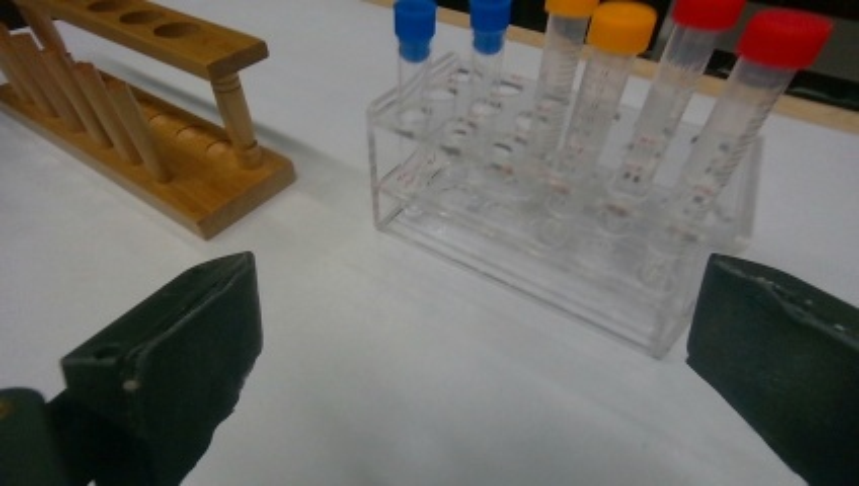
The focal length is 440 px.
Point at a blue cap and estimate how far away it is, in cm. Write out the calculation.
Location: (416, 25)
Edges: (396, 31), (434, 31)
Span in pixels = 434 - 396 = 38 px
Actual span ≈ 1.4 cm
Distance from the camera = focal length · actual span / span in pixels = 440 · 1.4 / 38 = 16.2 cm
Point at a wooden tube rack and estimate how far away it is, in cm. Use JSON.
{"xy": [207, 177], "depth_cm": 25.0}
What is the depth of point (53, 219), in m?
0.243
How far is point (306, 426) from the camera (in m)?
0.167
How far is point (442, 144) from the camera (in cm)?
18.4
